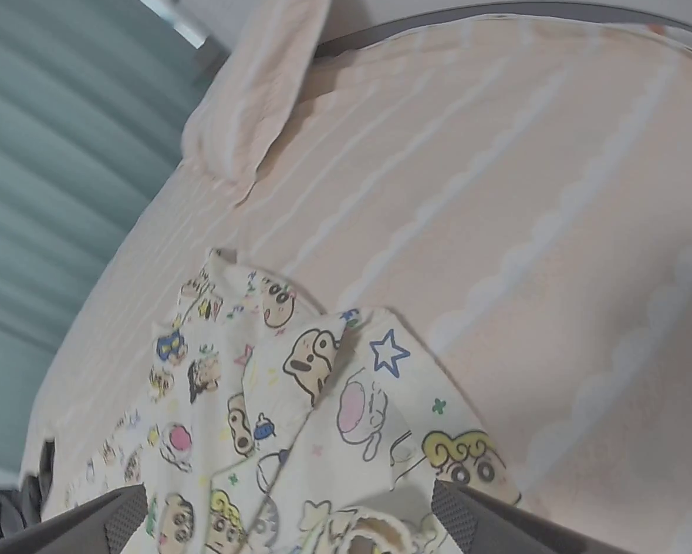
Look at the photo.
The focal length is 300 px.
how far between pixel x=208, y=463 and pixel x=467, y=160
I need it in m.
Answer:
They're about 0.31 m apart.
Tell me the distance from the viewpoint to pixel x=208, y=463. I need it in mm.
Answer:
I'd estimate 184 mm.
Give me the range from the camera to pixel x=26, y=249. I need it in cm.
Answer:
101 cm from the camera.
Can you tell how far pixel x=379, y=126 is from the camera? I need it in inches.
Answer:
Roughly 13 in from the viewpoint.
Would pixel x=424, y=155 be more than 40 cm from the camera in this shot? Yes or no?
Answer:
No
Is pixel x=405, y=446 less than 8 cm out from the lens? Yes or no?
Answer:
No
